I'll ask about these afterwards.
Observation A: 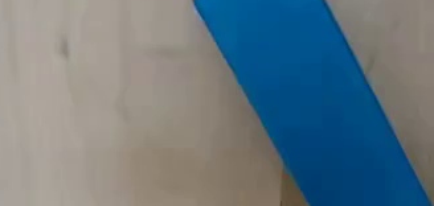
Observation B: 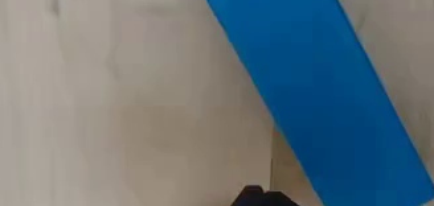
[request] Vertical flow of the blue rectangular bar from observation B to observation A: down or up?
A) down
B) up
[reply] A) down
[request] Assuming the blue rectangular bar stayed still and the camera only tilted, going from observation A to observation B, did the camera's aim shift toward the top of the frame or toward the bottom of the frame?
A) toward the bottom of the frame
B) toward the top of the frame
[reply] A) toward the bottom of the frame
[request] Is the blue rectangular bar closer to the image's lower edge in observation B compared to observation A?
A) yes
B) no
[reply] B) no
